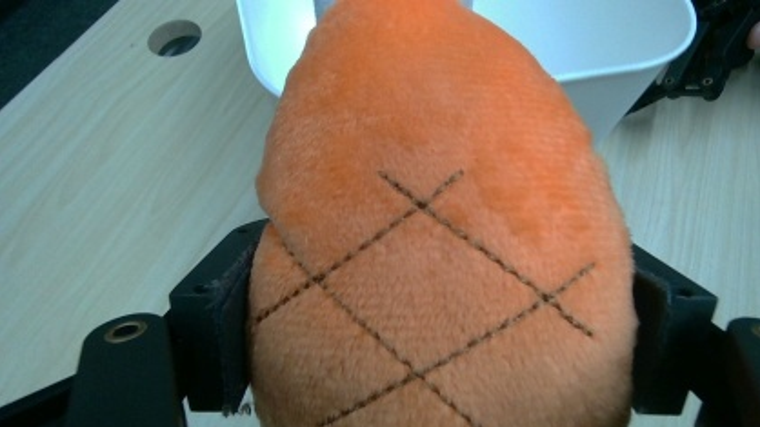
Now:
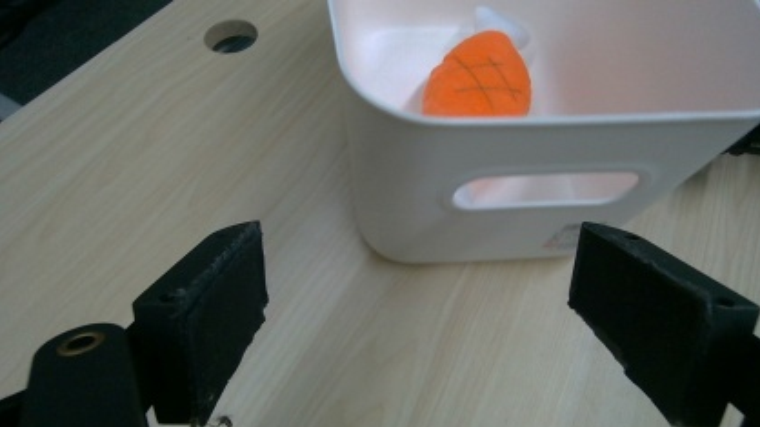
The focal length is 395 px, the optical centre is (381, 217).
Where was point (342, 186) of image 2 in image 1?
hidden
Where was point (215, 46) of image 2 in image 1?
[161, 50]
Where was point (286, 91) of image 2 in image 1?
[235, 88]
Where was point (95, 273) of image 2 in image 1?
[68, 290]
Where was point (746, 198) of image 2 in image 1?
[690, 139]
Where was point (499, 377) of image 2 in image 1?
hidden
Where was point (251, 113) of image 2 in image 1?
[203, 114]
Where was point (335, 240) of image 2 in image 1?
hidden
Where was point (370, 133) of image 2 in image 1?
hidden
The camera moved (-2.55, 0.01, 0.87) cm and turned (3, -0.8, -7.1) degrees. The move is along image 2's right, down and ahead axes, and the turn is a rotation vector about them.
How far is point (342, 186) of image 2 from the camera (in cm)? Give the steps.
Same point in image 1: hidden, so can't triangulate
Depth ≈ 29.5 cm
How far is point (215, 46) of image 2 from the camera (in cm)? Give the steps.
Same point in image 1: (161, 50)
Lens distortion: small
Corrected for the turn = (161, 50) rotated by (-3, 0.8, 7.1) degrees = (193, 50)
Disparity in x = 193 − 215 = -22 px
Pixels from centre = 193 − 381 = -188 px
Depth = (focal length × move right − pixels from centre × move ahead) / disparity = (395 × (-2.55) − (-188) × 0.87) / (-22) = (-1007.25 − (-163.56)) / (-22) = -843.69 / (-22) = 38.3 cm
